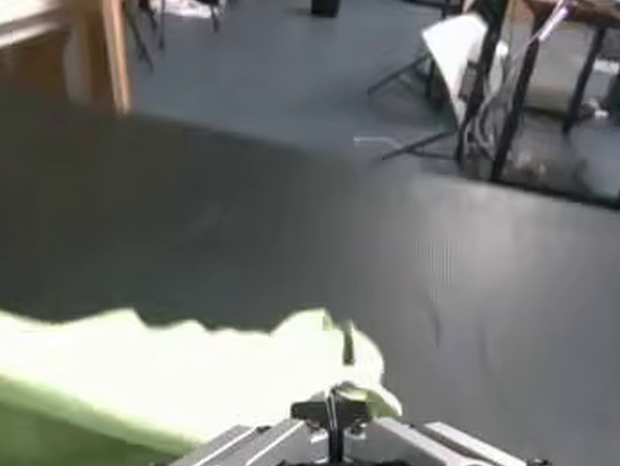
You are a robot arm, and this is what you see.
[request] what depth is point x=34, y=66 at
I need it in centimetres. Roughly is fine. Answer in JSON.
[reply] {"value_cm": 125}
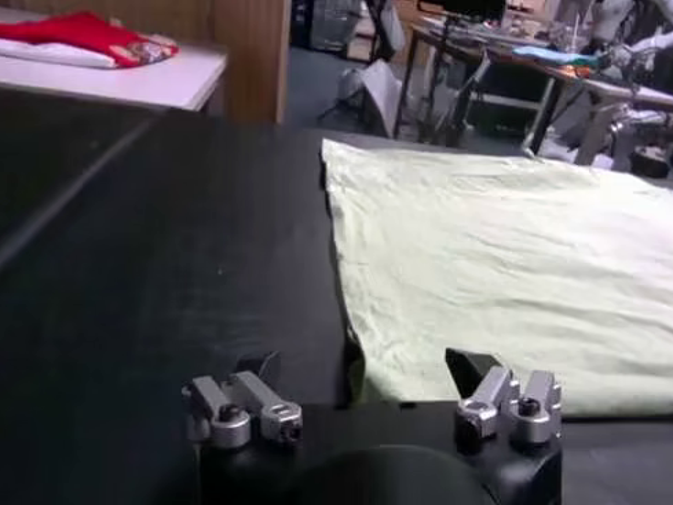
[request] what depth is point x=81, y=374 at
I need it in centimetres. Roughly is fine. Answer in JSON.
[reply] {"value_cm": 24}
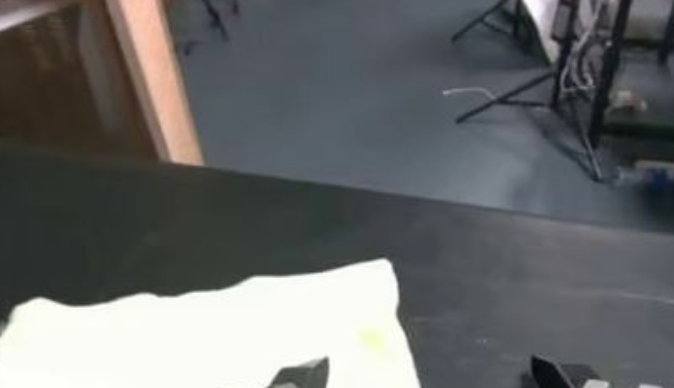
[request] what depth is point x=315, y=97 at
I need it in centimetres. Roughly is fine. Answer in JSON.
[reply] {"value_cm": 245}
